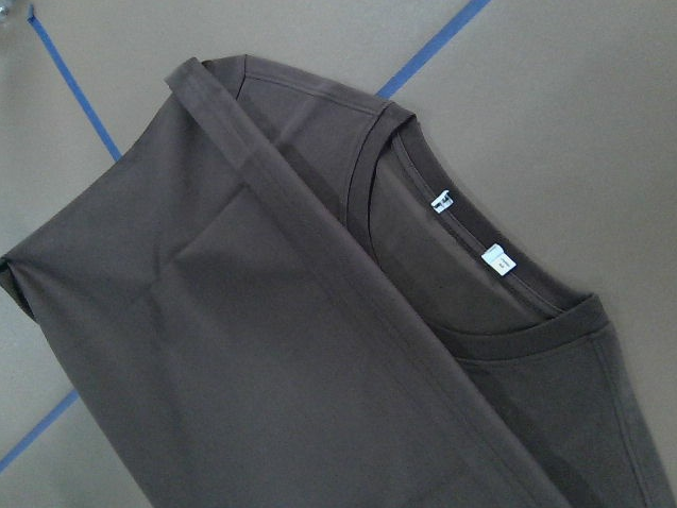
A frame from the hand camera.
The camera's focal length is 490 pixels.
pixel (336,157) distance to camera: 36.2 centimetres.
pixel (230,271) depth (from camera): 40.0 centimetres.
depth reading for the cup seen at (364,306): Not in frame.
nearer item, pixel (237,433) vs the ribbed collar seen at (402,136): The ribbed collar seen at (402,136).
measured distance the white neck tags seen at (493,259) to pixel (545,493): 14.8 centimetres.
